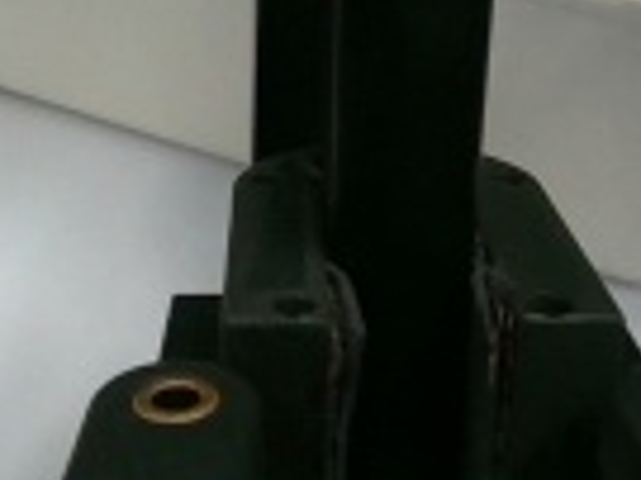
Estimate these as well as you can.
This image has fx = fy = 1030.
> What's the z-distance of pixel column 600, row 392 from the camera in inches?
around 3.1 in
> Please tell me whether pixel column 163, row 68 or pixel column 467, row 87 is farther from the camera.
pixel column 163, row 68
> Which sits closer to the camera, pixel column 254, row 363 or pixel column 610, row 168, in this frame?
pixel column 254, row 363
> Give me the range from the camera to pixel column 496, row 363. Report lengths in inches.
around 3.2 in
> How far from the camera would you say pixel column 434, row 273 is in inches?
around 3.3 in
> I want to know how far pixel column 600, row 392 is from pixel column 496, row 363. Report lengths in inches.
around 0.3 in
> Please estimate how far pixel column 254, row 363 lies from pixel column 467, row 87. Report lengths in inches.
around 1.1 in
